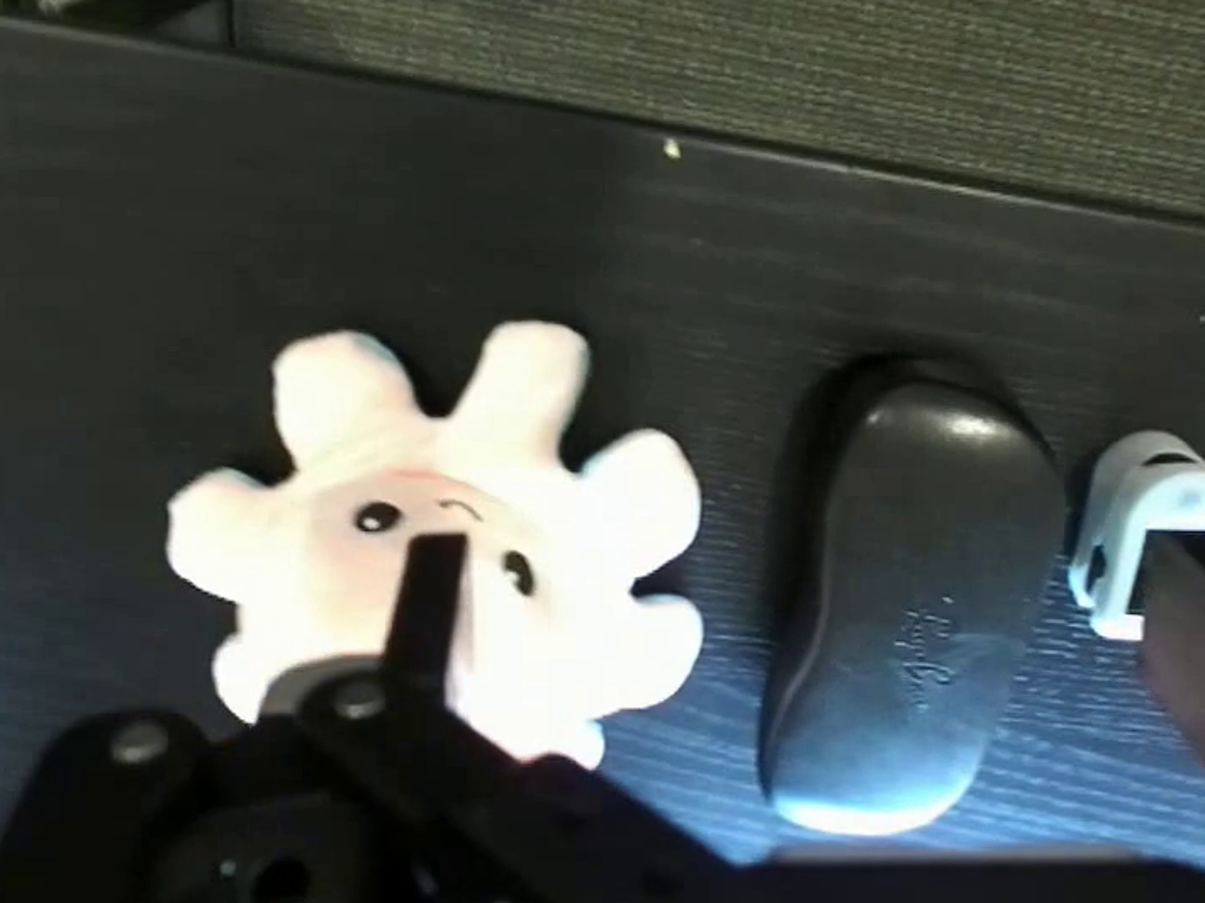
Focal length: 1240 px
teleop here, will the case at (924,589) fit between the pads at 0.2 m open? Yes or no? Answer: Yes
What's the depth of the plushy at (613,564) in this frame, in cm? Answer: 39.7 cm
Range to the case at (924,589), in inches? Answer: 15.5 in
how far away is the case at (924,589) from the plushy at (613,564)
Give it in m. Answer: 0.099 m
